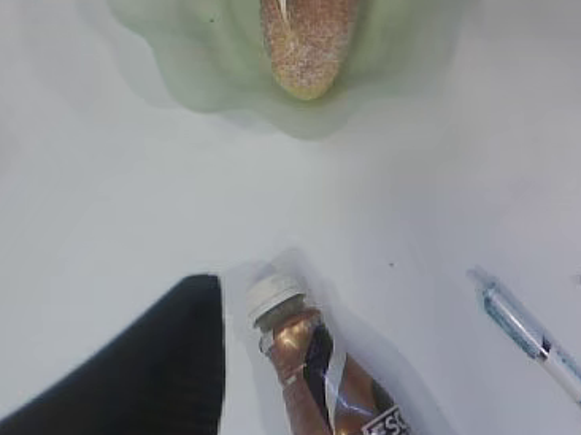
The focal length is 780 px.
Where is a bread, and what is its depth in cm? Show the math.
Location: (308, 23)
Edge pixels: (261, 10), (356, 10)
Apparent size = 356 - 261 = 95 px
Real size: about 5.6 cm
Depth = focal length * real size / apparent size = 780 * 5.6 / 95 = 46.0 cm
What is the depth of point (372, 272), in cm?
47.3
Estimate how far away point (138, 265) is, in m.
0.46
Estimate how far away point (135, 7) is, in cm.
46.1
